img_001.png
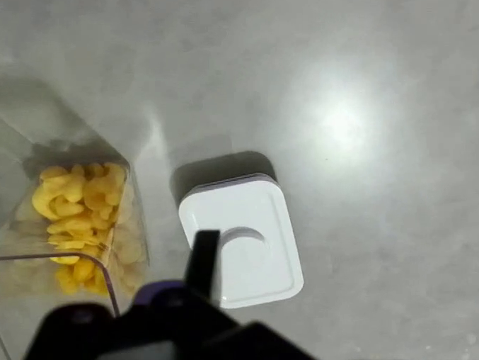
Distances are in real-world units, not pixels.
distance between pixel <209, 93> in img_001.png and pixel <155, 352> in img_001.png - 38.6 cm
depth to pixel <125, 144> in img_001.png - 50.8 cm
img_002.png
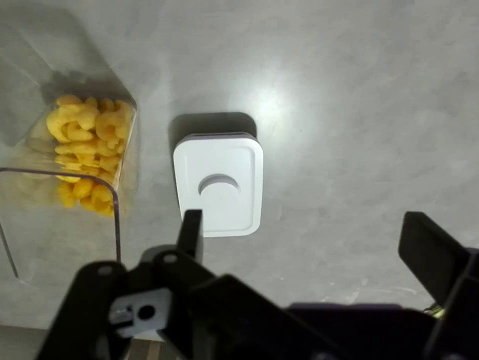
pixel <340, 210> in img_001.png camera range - 55.0 cm
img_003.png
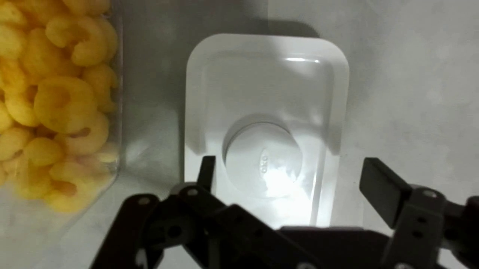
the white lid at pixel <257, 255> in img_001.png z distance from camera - 55.5 cm
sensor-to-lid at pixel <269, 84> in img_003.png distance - 19.4 cm
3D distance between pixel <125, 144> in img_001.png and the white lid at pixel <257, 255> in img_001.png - 17.9 cm
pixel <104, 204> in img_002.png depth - 44.5 cm
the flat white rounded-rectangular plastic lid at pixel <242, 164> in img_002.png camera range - 44.4 cm
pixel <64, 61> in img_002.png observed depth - 38.2 cm
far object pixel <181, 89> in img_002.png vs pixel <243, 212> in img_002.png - pixel <243, 212> in img_002.png
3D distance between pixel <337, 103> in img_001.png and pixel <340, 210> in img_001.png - 12.4 cm
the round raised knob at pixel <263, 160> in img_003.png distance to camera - 19.0 cm
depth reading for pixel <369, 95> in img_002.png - 42.3 cm
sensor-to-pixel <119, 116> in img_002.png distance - 38.0 cm
